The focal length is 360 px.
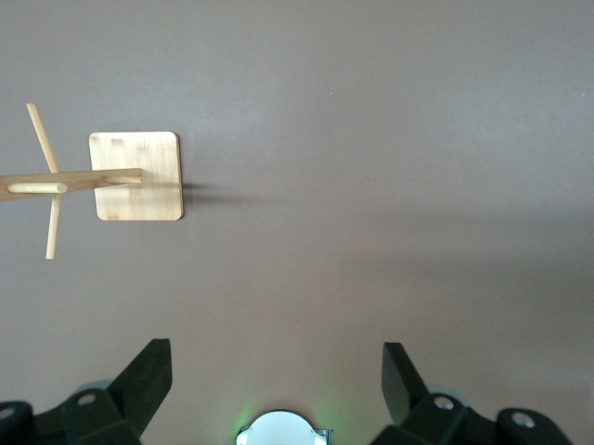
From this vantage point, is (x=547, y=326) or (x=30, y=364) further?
(x=30, y=364)

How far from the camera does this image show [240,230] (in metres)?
0.674

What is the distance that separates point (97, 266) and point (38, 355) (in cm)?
24.1

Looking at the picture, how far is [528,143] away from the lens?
630 mm

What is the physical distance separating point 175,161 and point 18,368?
1.825 ft

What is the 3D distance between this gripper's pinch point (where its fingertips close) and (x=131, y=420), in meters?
0.065

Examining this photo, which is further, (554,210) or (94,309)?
(94,309)

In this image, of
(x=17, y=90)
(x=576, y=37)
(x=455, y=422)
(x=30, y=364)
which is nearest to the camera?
(x=455, y=422)

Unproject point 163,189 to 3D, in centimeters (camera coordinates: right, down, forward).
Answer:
(-24.9, -6.8, 65.6)

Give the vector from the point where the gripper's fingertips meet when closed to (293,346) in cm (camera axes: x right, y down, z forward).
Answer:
(-0.2, 17.6, 55.0)

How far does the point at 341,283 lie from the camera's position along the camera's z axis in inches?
27.06

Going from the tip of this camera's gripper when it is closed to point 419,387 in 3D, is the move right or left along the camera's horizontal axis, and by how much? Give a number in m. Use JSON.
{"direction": "right", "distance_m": 0.049}

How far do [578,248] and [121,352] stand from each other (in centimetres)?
91.2

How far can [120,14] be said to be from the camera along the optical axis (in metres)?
0.609

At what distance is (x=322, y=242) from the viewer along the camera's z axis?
2.210 ft

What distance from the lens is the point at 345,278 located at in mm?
686

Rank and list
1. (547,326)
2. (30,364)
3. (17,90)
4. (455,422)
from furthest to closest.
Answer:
(30,364) > (547,326) > (17,90) > (455,422)

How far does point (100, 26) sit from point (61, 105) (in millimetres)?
155

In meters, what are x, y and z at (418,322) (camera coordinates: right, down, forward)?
(0.230, 0.186, 0.698)

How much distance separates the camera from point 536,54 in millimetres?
603

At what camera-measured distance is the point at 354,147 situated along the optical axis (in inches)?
25.20

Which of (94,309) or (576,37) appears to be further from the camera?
(94,309)

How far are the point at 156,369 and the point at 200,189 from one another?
555mm

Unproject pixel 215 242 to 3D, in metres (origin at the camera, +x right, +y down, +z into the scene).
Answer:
(-0.159, 0.030, 0.680)

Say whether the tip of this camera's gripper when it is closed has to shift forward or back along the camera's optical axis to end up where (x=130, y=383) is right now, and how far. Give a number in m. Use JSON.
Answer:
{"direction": "back", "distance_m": 0.049}

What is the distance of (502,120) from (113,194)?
0.710 m

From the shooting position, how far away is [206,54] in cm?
61.7
